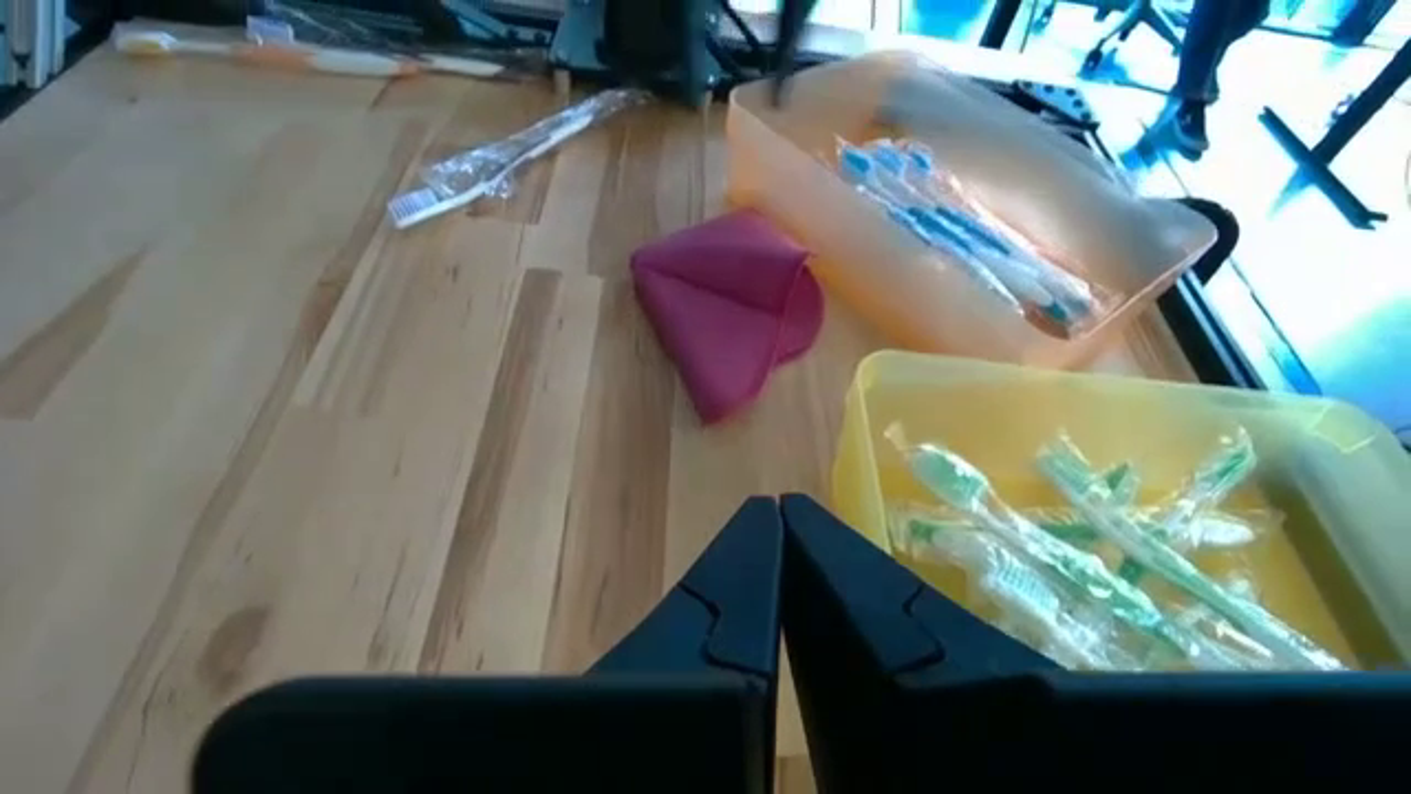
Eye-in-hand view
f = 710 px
1. What horizontal direction, left or right, takes the magenta cloth at (728, 287) to the yellow bin at (1326, 563) in this picture?
Right
2. vertically in the picture, does the magenta cloth at (728, 287) go down or up to reach the yellow bin at (1326, 563)?
Down
3. Is the width of the magenta cloth at (728, 287) smaller than 200 millimetres? Yes or no?
Yes
